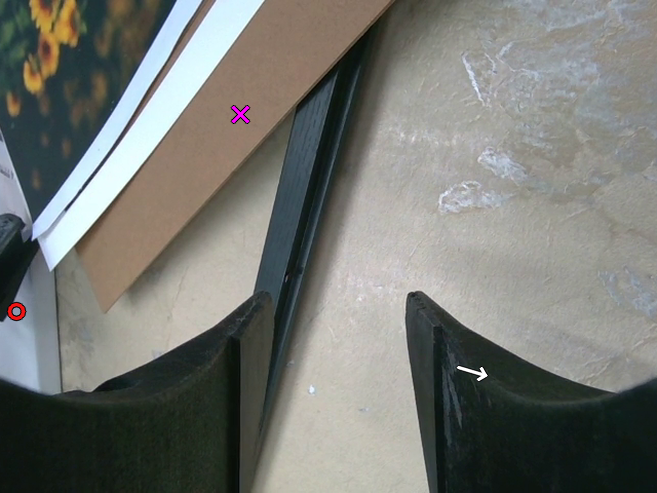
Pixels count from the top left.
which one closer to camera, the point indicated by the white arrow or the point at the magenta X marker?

point indicated by the white arrow

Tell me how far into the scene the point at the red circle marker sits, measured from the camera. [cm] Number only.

45.1

